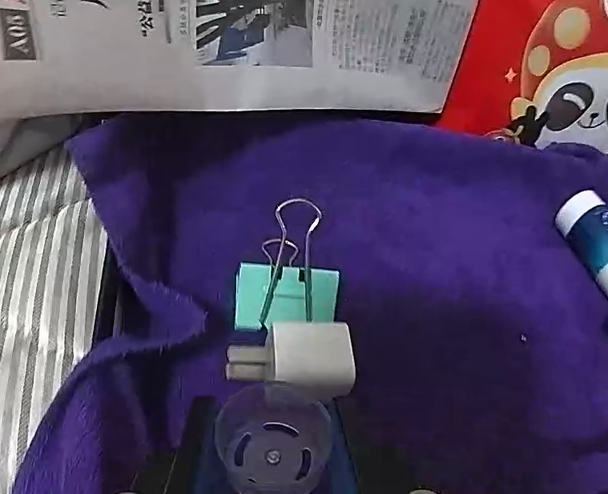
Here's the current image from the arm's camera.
Which one is closer up, the surface at (256, 255) or the surface at (142, 56)? Pretty sure it's the surface at (142, 56).
The surface at (409, 263) from the surface at (37, 295), distance? Use m. It's about 0.181m.
At what distance from the camera does the surface at (37, 295) appear? Use m. I'd say 0.197m.
I want to know how far the surface at (485, 386) is from the surface at (142, 56). Use m. roughly 0.202m
Does the surface at (485, 386) lie farther from the camera than the surface at (409, 263)? Reply YES or NO. NO
Ranking the surface at (509, 44) and the surface at (99, 367) by distance from the camera, which comes out farther? The surface at (509, 44), by depth.
